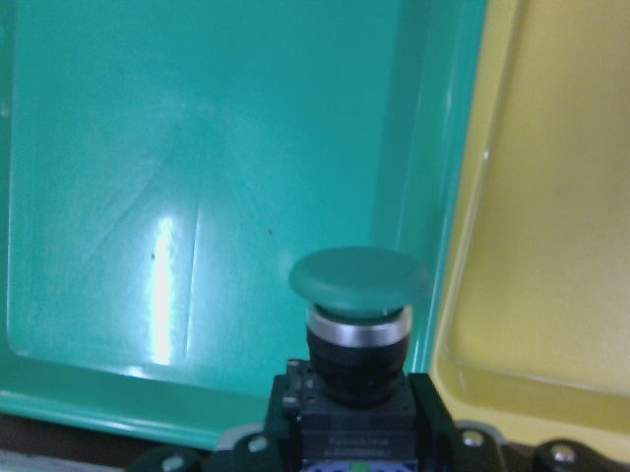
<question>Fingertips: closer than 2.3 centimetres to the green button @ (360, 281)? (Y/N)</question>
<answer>N</answer>
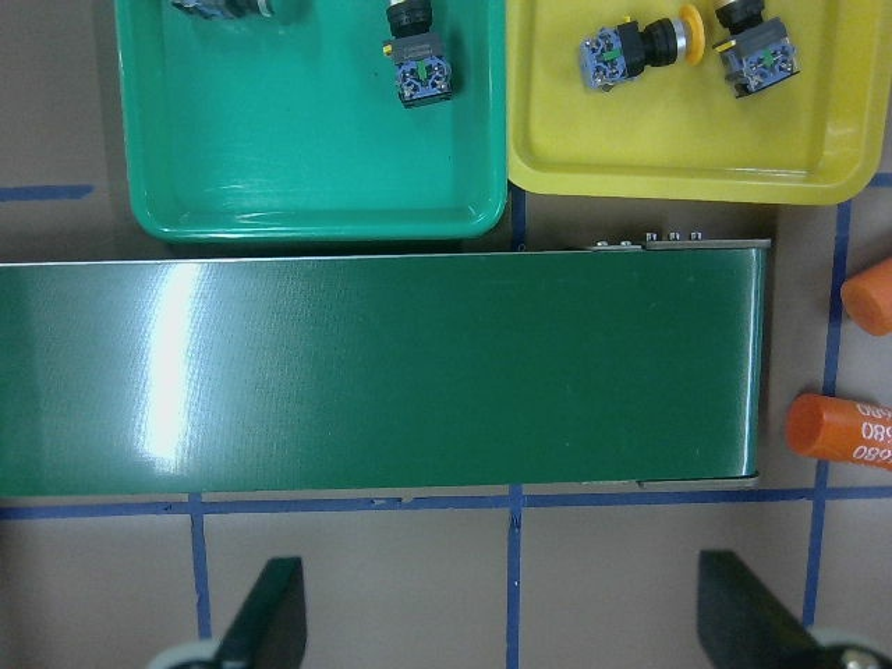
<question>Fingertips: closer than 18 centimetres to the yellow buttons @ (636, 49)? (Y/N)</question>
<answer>N</answer>
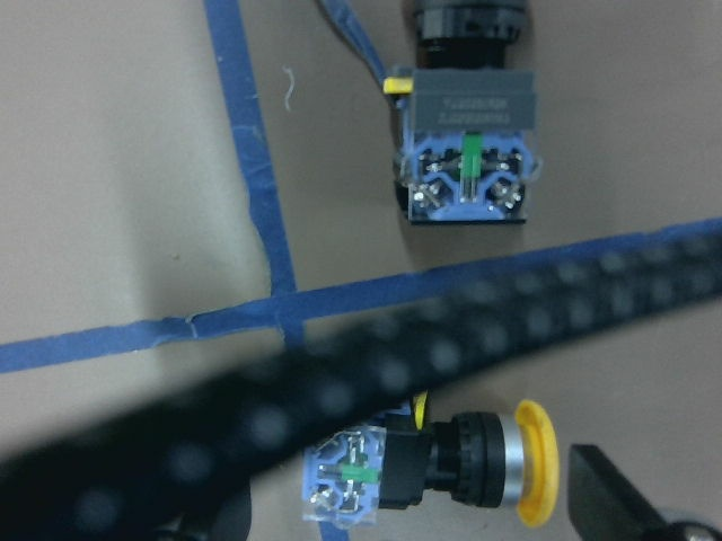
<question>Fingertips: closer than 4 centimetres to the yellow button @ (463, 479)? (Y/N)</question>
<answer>Y</answer>
